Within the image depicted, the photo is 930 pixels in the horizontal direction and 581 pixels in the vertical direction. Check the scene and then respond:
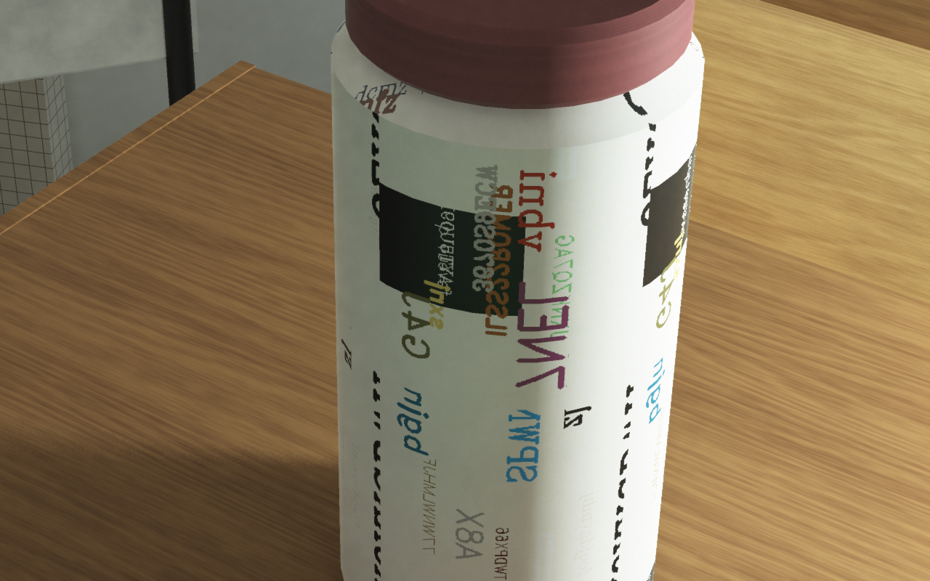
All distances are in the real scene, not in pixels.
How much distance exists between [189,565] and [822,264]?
0.386 m

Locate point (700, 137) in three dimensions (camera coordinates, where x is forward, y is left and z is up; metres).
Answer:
(0.777, -0.089, 0.057)

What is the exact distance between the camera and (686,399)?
49.8 cm

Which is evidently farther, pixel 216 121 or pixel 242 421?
pixel 216 121

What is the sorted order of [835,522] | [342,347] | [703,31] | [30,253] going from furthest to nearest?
[703,31] → [30,253] → [835,522] → [342,347]

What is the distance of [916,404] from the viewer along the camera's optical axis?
49.8cm

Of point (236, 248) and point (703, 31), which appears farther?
point (703, 31)

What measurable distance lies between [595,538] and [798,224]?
38.9 centimetres

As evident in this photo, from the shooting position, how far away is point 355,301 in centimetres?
38.3

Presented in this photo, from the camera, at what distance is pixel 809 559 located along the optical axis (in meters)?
0.453

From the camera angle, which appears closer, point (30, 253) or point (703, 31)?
point (30, 253)

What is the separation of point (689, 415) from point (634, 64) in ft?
0.539

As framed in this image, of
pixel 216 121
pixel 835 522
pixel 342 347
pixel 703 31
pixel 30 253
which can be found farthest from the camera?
pixel 703 31

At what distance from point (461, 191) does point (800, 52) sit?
407 mm

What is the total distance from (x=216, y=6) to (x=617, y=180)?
1901mm

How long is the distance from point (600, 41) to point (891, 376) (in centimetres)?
19.7

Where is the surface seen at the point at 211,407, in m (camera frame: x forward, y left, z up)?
(0.492, 0.060, -0.028)

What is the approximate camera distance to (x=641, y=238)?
365mm

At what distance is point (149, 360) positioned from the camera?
0.507 metres

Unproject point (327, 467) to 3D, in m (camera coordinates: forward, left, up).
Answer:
(0.475, 0.032, -0.041)

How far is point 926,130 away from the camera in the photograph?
721 mm

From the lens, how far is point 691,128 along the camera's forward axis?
36.6 centimetres

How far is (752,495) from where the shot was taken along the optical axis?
47.0 cm
